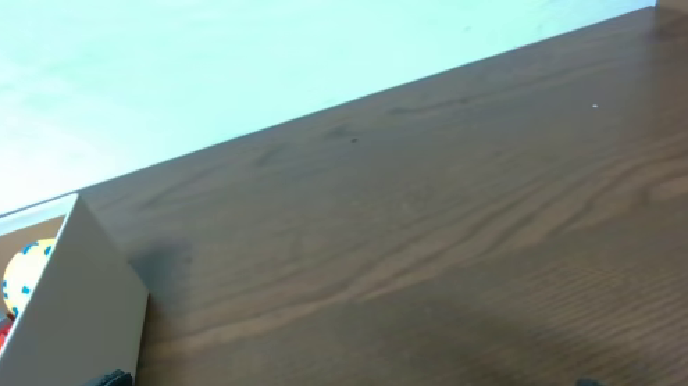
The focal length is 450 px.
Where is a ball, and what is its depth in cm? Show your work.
Position in the image: (25, 265)
Edges: (6, 306), (38, 241)
Span in the image = sqrt((38 - 6)^2 + (306 - 241)^2) = 72 px
True span ≈ 4.5 cm
Distance = focal length * true span / span in the image = 450 * 4.5 / 72 = 28.1 cm
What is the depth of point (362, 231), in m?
0.373
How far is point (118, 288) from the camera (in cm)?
33.0
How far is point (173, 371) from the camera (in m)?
0.306
